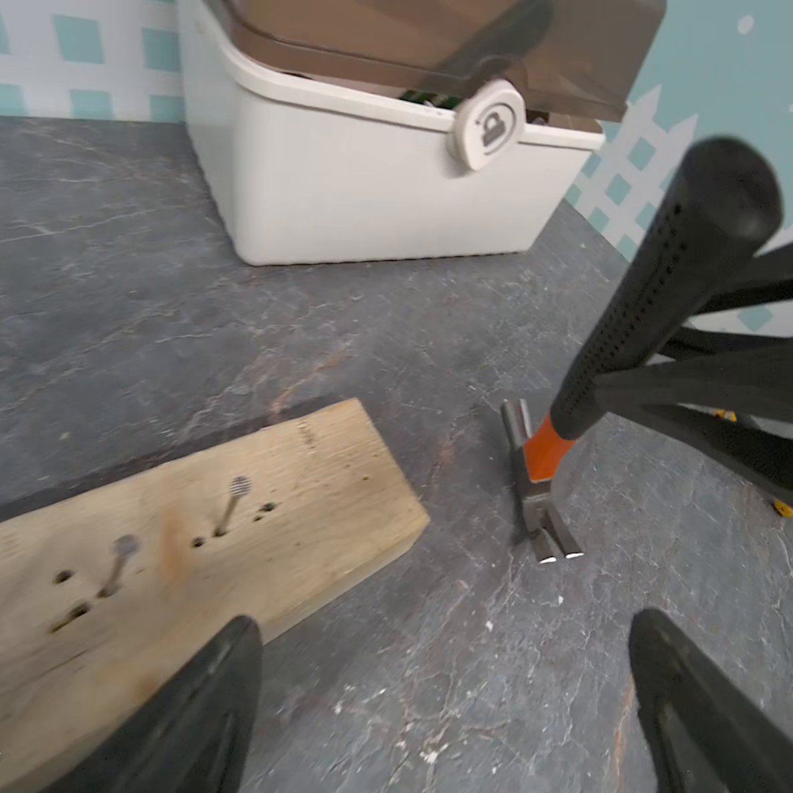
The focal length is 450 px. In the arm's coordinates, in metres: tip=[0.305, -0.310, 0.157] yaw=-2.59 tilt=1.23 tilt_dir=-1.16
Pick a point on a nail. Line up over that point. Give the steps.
Nail: pixel (128, 543)
Spot straight below the gripper: (327, 734)
Gap right in the picture ~ -0.093 m
Gap up in the picture ~ 0.049 m
Picture right, in the arm's axes = (cos(yaw), sin(yaw)) = (cos(-2.59), sin(-2.59)) = (-0.852, -0.524)
Picture up, in the arm's axes = (-sin(yaw), cos(yaw)) = (0.524, -0.852)
Move = gap right * picture right + gap up * picture up = -0.093 * (-0.852, -0.524) + 0.049 * (0.524, -0.852) = (0.105, 0.007) m
Goal = tip + move = (0.305, -0.310) + (0.105, 0.007) = (0.410, -0.303) m
Distance to move = sqrt(0.105**2 + 0.007**2) = 0.105 m
Lined up before the move (within 0.02 m)? 0.105 >= 0.02, so no
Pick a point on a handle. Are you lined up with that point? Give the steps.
Handle: pixel (715, 221)
Spot straight below the gripper: (327, 734)
Gap right in the picture ~ 0.040 m
Gap up in the picture ~ 0.068 m
Picture right, in the arm's axes = (cos(yaw), sin(yaw)) = (cos(-2.59), sin(-2.59)) = (-0.852, -0.524)
Picture up, in the arm's axes = (-sin(yaw), cos(yaw)) = (0.524, -0.852)
Move = gap right * picture right + gap up * picture up = 0.040 * (-0.852, -0.524) + 0.068 * (0.524, -0.852) = (0.002, -0.079) m
Goal = tip + move = (0.305, -0.310) + (0.002, -0.079) = (0.307, -0.389) m
Distance to move = sqrt(0.002**2 + (-0.079)**2) = 0.079 m
Lined up (within 0.02 m)? 0.079 >= 0.02, so no
